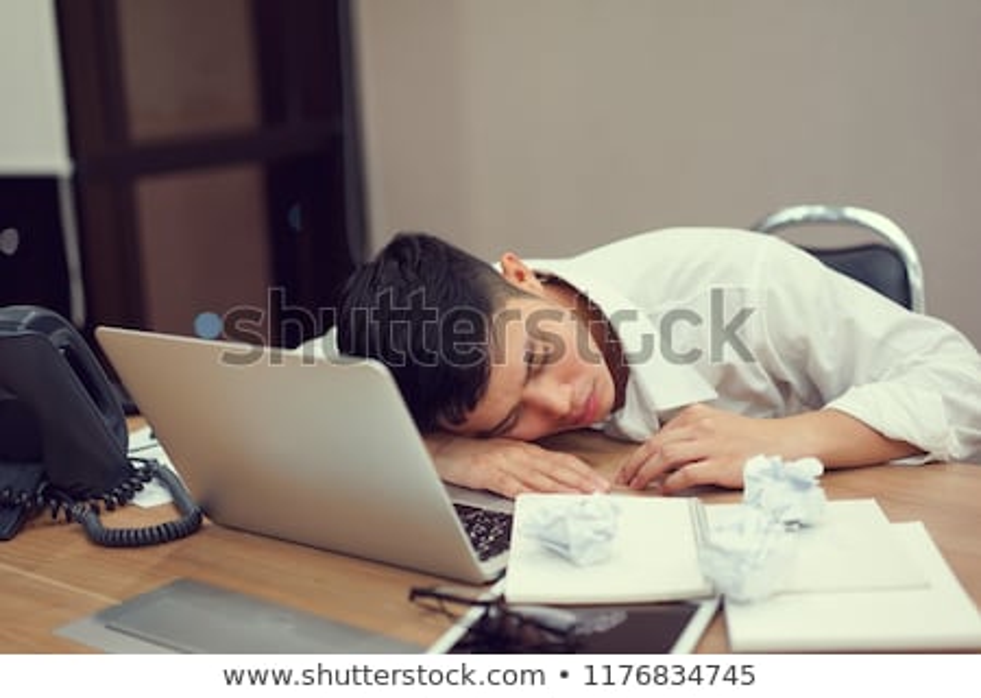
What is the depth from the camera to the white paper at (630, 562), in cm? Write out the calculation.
Edges: (504, 585), (712, 587)
Actual size parallel to the image plane ≈ 15.7 cm
Apparent size = sqrt((712 - 504)^2 + (587 - 585)^2) = 208 px
Focal length ≈ 1170 px
Distance from the camera = focal length * actual size / apparent size = 1170 * 15.7 / 208 = 88.3 cm
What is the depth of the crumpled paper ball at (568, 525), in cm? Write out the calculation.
Edges: (528, 525), (618, 525)
Actual size parallel to the image plane ≈ 6.9 cm
Apparent size = 618 - 528 = 90 px
Distance from the camera = focal length * actual size / apparent size = 1170 * 6.9 / 90 = 89.7 cm
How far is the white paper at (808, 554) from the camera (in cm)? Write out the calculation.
Edges: (703, 513), (926, 584)
Actual size parallel to the image plane ≈ 17.5 cm
Apparent size = sqrt((926 - 703)^2 + (584 - 513)^2) = 234 px
Distance from the camera = focal length * actual size / apparent size = 1170 * 17.5 / 234 = 87.5 cm
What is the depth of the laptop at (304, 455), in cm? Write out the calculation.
Edges: (96, 330), (505, 564)
Actual size parallel to the image plane ≈ 36.5 cm
Apparent size = sqrt((505 - 96)^2 + (564 - 330)^2) = 471 px
Distance from the camera = focal length * actual size / apparent size = 1170 * 36.5 / 471 = 90.7 cm
